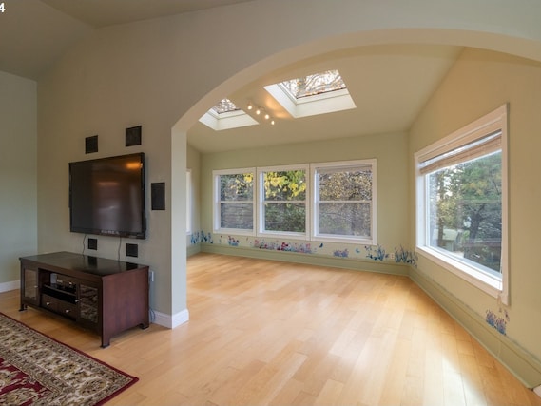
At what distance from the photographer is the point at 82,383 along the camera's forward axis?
183 centimetres

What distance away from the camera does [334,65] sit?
3.03 metres

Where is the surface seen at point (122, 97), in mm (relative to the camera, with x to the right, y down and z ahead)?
(-1644, -1168, 3060)

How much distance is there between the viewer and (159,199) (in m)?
2.75

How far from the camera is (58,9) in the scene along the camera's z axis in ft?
9.41

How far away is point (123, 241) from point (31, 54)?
2.84 meters

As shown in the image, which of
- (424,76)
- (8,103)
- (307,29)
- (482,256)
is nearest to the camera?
(307,29)

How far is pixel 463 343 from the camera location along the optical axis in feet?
7.83

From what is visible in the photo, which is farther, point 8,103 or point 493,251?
point 8,103

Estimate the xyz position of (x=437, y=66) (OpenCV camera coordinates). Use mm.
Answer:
(1738, -1424, 2927)

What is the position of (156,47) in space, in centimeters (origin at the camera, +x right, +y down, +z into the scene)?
(-117, -160, 284)

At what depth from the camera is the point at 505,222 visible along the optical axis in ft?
7.01

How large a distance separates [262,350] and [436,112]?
3213 mm

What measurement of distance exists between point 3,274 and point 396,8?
5.39m

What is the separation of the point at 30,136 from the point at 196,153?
2980mm

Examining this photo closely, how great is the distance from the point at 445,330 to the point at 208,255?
15.3 feet

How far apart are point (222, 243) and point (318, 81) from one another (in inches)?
154

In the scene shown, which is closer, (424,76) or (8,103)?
(424,76)

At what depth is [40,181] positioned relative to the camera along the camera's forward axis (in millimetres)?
4036

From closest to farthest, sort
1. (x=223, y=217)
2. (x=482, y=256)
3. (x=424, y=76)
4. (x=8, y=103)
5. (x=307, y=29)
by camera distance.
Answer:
(x=307, y=29) → (x=482, y=256) → (x=424, y=76) → (x=8, y=103) → (x=223, y=217)

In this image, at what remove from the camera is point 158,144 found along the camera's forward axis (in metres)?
2.77

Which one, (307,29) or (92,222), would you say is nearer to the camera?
(307,29)

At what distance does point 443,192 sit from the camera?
3.40 metres
